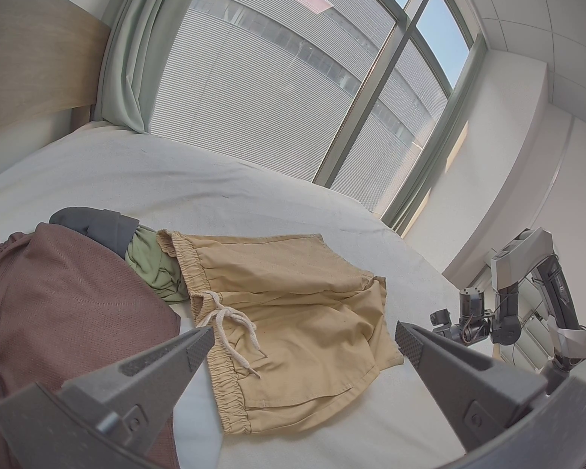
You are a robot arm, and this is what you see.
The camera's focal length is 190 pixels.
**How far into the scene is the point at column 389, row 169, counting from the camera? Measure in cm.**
178.5

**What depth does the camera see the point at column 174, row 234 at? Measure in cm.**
26.9

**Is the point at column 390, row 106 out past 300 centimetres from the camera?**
nope

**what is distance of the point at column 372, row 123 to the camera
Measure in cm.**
138.1

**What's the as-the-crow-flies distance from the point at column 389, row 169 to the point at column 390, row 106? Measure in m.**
0.627

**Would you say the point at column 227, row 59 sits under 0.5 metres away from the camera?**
nope

